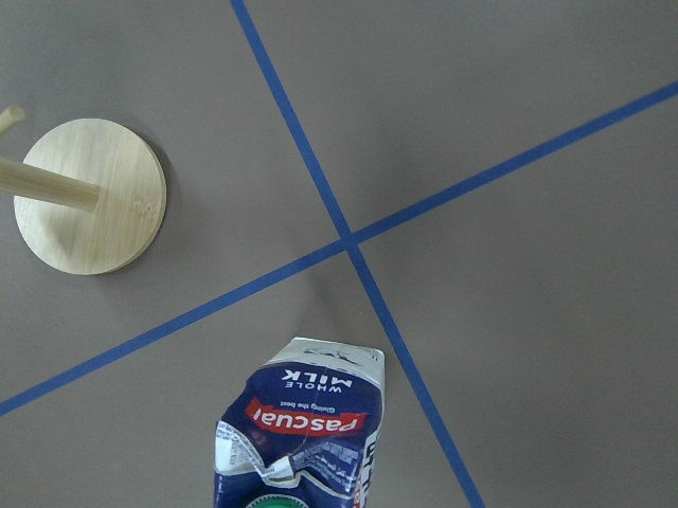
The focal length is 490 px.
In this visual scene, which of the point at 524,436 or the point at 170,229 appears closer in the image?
the point at 524,436

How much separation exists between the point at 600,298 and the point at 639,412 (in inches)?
3.51

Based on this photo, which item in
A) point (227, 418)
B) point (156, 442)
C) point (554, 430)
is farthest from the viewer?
point (156, 442)

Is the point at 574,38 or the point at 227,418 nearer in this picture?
the point at 227,418

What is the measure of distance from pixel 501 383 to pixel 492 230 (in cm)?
11.8

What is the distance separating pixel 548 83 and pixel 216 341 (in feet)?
1.08

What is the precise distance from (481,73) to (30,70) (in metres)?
0.38

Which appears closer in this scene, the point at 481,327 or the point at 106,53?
the point at 481,327

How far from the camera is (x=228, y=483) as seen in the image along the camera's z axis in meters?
0.20

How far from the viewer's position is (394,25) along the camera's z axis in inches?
15.43

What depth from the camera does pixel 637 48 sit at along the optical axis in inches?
14.79

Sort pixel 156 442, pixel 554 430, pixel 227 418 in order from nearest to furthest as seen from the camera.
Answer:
pixel 227 418
pixel 554 430
pixel 156 442

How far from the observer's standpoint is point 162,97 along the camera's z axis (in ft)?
1.33

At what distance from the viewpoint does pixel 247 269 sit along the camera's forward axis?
15.60 inches

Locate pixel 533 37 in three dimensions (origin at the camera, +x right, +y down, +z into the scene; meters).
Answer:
(0.151, -0.171, 0.383)

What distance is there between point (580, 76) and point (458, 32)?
100 mm

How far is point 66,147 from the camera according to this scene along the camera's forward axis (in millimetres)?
398

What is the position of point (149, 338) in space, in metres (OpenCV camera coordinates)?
(-0.154, 0.066, 0.402)

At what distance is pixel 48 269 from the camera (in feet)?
1.35

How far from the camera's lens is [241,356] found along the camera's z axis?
395 mm

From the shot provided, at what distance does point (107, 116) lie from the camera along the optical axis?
410 mm

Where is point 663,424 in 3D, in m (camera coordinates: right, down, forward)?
(0.242, 0.126, 0.366)

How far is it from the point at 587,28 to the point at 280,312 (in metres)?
0.33
